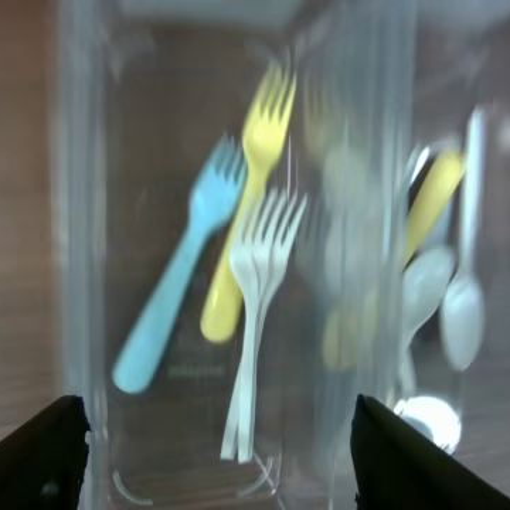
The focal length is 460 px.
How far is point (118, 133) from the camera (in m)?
0.261
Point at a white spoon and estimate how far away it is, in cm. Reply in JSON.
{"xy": [465, 299], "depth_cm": 29.8}
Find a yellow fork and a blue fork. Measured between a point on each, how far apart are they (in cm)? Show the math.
Yellow fork: pixel (272, 101), depth ~ 27.5 cm
Blue fork: pixel (216, 191), depth ~ 27.1 cm
Gap in the image plane ~ 6.4 cm
Depth gap = 27.5 - 27.1 = 0.4 cm
Total distance = sqrt(gap in the image plane**2 + depth gap**2) = sqrt(6.4**2 + 0.4**2) = 6.4 cm
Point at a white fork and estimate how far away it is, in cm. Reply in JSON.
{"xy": [267, 233], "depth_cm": 28.0}
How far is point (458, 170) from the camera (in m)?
0.293
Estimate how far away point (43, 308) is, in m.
0.261
